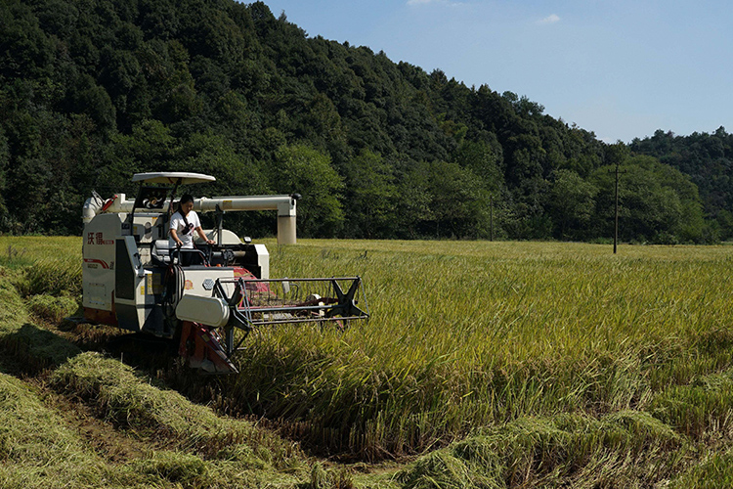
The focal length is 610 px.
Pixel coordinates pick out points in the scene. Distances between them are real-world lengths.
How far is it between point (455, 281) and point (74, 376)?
24.9ft

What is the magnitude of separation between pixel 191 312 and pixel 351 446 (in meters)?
2.33

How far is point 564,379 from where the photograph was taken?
18.4 feet

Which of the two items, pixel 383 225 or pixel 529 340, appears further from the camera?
pixel 383 225

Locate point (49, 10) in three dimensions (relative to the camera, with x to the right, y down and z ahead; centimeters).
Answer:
(-3806, -2809, 7294)

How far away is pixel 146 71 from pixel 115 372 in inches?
2914

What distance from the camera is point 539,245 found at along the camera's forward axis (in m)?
48.6

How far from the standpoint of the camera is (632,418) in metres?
4.99

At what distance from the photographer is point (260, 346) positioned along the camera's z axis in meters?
6.13

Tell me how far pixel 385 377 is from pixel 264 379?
1460 millimetres

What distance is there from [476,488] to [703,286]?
9551mm

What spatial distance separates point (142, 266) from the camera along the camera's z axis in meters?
7.47

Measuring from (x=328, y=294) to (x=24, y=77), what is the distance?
68286mm

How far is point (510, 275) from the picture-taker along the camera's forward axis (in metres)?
13.8

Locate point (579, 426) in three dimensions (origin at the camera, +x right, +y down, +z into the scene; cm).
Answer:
(167, 144, 479)

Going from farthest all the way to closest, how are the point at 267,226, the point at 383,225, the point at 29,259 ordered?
1. the point at 383,225
2. the point at 267,226
3. the point at 29,259

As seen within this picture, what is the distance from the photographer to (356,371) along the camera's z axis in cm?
522

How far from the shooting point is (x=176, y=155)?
58969 mm

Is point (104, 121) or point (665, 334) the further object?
point (104, 121)

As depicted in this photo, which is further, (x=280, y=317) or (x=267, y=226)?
(x=267, y=226)

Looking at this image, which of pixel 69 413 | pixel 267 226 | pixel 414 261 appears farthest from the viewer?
pixel 267 226

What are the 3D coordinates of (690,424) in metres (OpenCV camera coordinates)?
(2.77, 1.54, 5.20)

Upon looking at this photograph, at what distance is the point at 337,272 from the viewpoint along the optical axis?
44.7ft
